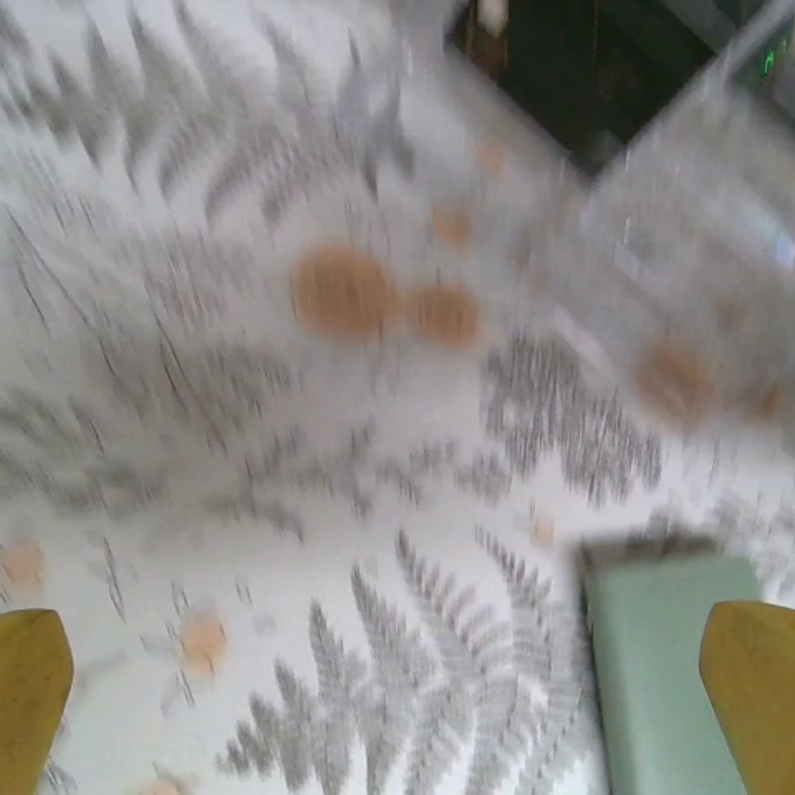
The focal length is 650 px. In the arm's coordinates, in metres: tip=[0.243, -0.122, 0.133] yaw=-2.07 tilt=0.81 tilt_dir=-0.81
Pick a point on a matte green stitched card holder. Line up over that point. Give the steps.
Matte green stitched card holder: pixel (646, 608)
Where the gripper would land: (270, 620)
Error right in the image ≈ 0.133 m
Error up in the image ≈ 0.001 m
Image right, in the arm's axes = (cos(yaw), sin(yaw)) = (cos(-2.07), sin(-2.07)) = (-0.479, -0.878)
Image up, in the arm's axes = (-sin(yaw), cos(yaw)) = (0.878, -0.479)
Move = error right * image right + error up * image up = 0.133 * (-0.479, -0.878) + 0.001 * (0.878, -0.479) = (-0.063, -0.117) m
Target = tip + move = (0.243, -0.122) + (-0.063, -0.117) = (0.180, -0.239) m
Length of the move = sqrt((-0.063)^2 + (-0.117)^2) = 0.133 m
Lined up already (within 0.02 m)? 0.133 >= 0.02, so no
